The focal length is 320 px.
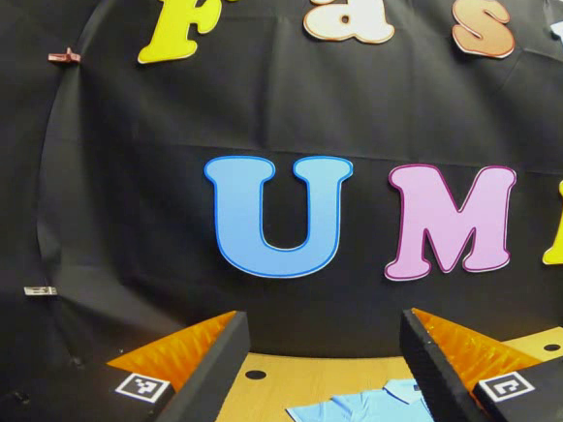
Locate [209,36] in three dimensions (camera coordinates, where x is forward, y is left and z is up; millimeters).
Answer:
(683, 209, 512)

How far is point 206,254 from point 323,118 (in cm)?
45.0

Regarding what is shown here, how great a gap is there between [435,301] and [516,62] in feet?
2.586

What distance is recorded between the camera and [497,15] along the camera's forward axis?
58.4 cm

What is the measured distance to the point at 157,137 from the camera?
69.9 cm

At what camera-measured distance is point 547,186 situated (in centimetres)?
60.7

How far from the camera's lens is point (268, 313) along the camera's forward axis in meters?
0.734

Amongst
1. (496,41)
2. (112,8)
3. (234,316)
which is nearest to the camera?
(234,316)

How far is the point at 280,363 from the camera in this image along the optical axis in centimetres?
76.2

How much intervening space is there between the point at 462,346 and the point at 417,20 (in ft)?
2.872

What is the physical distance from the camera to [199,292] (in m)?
0.745

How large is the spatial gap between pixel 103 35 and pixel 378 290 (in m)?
1.171

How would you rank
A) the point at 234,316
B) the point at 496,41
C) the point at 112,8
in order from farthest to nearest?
the point at 112,8 → the point at 496,41 → the point at 234,316

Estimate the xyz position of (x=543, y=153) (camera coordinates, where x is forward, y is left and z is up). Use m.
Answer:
(0.597, -0.695, 0.154)

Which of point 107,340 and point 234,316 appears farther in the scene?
point 107,340

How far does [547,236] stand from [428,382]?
2.833 feet

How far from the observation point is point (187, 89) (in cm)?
68.9

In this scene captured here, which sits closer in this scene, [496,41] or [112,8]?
[496,41]

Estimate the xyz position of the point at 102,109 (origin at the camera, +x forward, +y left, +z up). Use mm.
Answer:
(714, 510, 294)

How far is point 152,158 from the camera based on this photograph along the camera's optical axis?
703 mm

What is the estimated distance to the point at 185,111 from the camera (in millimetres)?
690

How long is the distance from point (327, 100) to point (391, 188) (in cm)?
27.4
